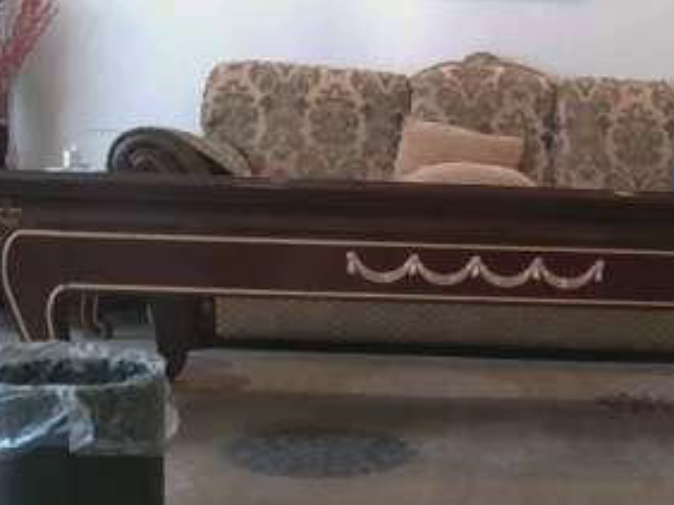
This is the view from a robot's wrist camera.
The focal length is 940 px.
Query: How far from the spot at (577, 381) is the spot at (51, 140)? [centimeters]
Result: 238.9 cm
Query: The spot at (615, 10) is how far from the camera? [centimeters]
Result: 362.8 cm
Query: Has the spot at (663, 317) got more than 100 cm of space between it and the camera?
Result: yes
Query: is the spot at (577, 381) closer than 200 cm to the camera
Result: no
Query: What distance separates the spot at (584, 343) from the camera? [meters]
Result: 2.789 m
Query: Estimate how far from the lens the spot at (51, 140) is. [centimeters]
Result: 390.6 cm
